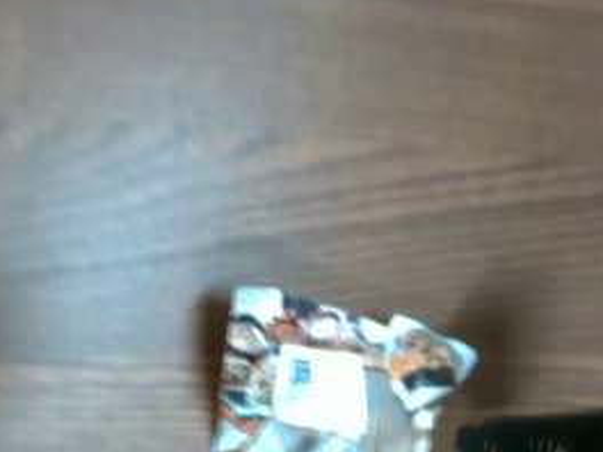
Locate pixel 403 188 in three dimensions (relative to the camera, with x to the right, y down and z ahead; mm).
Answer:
(56, -21, 444)

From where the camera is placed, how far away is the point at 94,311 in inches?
14.29

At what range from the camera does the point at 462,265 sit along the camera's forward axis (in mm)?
459

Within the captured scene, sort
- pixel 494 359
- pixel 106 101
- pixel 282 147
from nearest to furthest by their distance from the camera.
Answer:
1. pixel 106 101
2. pixel 282 147
3. pixel 494 359

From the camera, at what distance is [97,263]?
365 mm

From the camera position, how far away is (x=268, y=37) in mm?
413

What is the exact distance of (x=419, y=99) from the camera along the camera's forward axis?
452mm

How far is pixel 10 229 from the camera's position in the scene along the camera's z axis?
34.7 centimetres

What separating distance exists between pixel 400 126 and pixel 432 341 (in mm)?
124

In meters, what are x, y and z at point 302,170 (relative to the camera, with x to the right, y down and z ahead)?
(-0.001, -0.030, 0.417)

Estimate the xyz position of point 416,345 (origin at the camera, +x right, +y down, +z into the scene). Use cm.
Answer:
(6.1, 6.5, 41.3)

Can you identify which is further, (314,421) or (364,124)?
(364,124)

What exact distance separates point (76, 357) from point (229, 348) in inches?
3.04

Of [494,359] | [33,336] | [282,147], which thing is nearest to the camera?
[33,336]

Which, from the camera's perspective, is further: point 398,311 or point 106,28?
point 398,311

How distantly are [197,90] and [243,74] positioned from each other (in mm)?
28

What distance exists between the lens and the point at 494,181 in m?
0.472

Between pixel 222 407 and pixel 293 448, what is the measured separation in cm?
4.2

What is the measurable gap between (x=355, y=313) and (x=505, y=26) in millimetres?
199

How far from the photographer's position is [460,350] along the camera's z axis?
41.9 centimetres

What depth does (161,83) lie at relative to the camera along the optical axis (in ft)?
1.264

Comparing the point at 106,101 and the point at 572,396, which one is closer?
the point at 106,101

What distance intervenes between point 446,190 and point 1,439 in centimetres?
28.6
